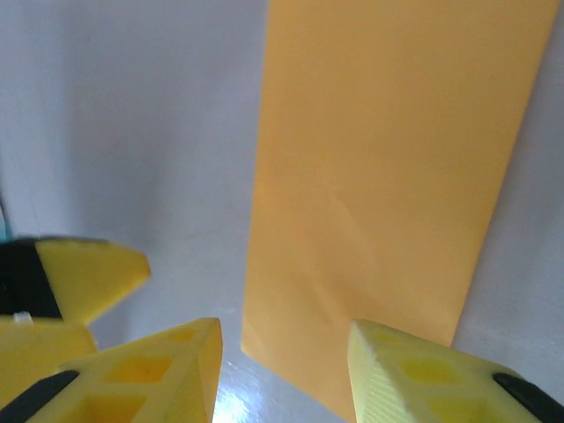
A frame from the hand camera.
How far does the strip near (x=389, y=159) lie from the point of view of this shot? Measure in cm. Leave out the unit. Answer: 13.3
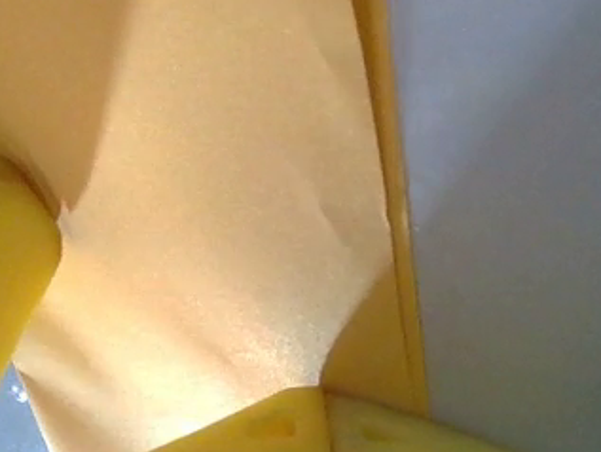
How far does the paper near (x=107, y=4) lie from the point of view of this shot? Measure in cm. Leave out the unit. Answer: 7.3
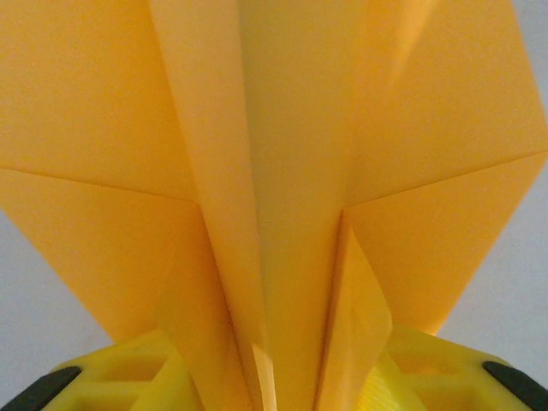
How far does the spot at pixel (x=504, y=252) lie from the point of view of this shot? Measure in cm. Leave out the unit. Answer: 9.7
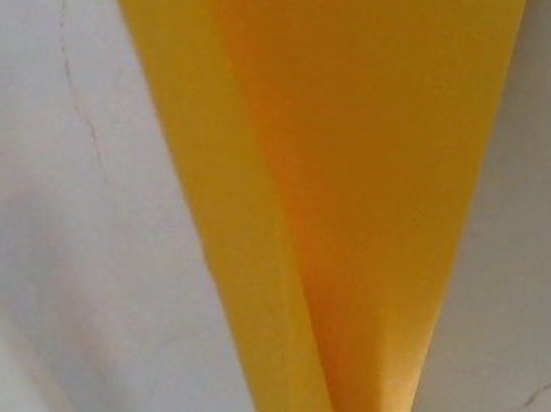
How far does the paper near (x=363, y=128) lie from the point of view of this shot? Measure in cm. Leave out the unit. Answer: 12.8
